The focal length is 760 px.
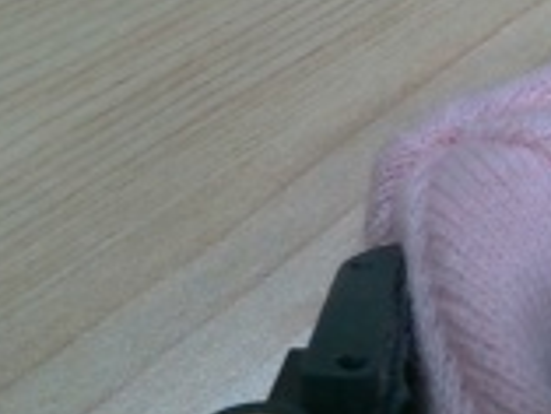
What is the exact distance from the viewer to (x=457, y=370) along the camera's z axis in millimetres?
82

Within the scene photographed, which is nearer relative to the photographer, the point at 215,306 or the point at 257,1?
the point at 215,306

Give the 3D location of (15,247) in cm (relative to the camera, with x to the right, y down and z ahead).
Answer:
(-4.2, 0.7, 13.8)

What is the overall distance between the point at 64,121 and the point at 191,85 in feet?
0.07

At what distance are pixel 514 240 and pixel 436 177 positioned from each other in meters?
0.01

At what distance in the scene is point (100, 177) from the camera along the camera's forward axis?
0.14 meters

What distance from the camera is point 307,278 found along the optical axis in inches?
5.07

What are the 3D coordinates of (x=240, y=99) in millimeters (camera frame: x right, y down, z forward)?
(-5, -19, 143)

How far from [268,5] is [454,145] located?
0.195 feet

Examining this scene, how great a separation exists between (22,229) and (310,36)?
0.197 ft

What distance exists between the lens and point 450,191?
97mm

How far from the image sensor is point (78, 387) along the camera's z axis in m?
0.13

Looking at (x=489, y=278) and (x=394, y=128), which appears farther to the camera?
(x=394, y=128)

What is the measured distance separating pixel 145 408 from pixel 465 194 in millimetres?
63

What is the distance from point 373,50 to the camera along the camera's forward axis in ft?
0.47

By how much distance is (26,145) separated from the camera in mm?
145

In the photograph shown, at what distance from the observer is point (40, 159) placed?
144 mm

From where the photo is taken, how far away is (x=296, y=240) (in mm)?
131

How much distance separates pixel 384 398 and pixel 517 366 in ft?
0.06

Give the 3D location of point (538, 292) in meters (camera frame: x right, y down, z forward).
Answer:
(0.031, 0.010, 0.086)

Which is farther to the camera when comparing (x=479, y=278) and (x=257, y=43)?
(x=257, y=43)

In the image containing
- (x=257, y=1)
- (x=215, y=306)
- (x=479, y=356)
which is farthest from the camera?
(x=257, y=1)

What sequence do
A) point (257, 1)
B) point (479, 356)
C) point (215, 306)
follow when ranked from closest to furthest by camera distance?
1. point (479, 356)
2. point (215, 306)
3. point (257, 1)
